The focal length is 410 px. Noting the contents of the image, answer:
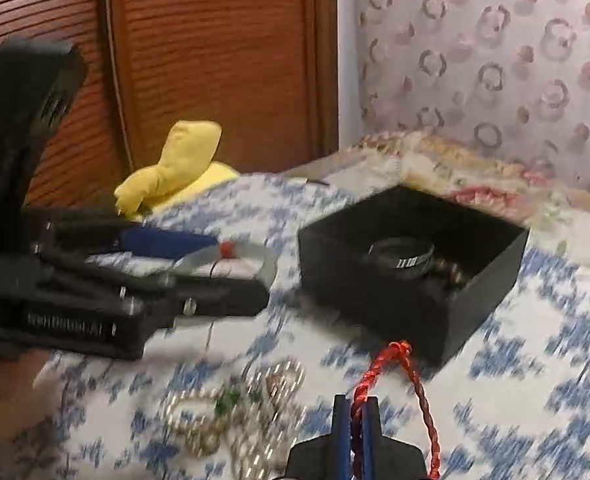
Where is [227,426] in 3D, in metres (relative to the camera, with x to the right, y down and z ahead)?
(-0.042, 0.105, 0.215)

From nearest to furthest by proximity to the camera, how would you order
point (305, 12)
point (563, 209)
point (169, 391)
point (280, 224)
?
point (169, 391) < point (280, 224) < point (563, 209) < point (305, 12)

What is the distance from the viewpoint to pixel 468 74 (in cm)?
185.3

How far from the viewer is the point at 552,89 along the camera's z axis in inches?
62.69

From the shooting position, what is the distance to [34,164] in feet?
0.480

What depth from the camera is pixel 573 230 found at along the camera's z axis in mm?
931

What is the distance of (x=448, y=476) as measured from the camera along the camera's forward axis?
17.0 centimetres

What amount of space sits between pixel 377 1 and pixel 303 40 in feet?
3.471

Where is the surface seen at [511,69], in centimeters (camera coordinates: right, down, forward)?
(101.7, -89.6, 168.8)

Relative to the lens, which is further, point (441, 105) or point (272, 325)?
point (441, 105)

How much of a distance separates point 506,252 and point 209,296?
0.657ft

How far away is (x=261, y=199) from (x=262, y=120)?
2.694ft

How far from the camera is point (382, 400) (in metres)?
0.221

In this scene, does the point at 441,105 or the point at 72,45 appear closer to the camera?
the point at 72,45

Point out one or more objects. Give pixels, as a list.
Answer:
- red cord bracelet [411,393]

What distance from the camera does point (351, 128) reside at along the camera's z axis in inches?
94.91

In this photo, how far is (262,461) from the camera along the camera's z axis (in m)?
0.190

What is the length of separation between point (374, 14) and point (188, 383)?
2.304 meters
